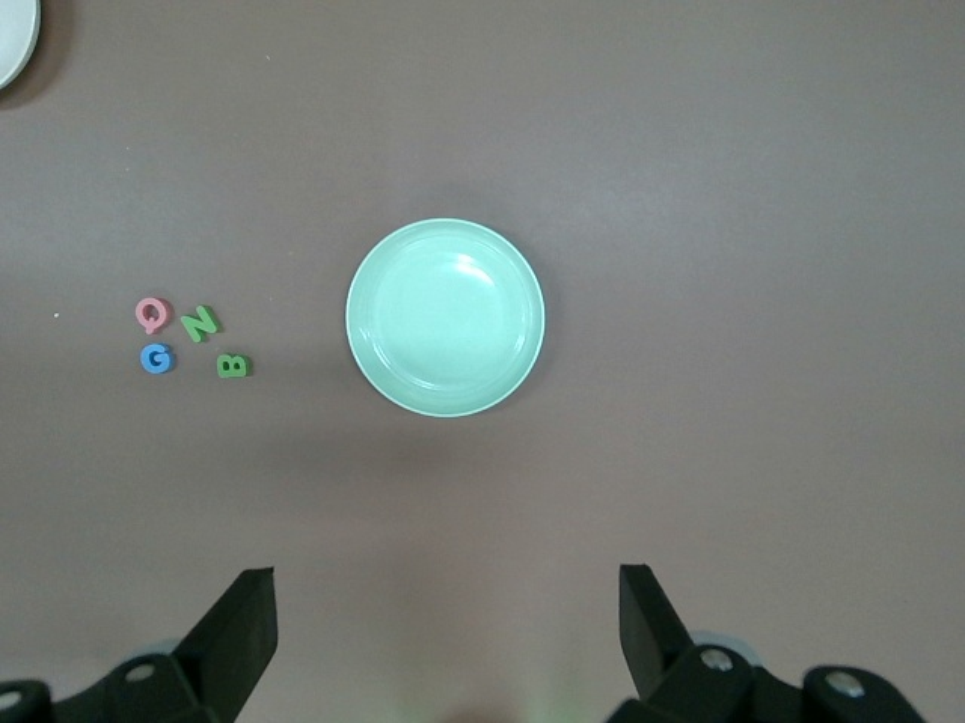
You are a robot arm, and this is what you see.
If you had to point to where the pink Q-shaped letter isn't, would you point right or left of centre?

Right

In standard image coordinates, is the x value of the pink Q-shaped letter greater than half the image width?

No

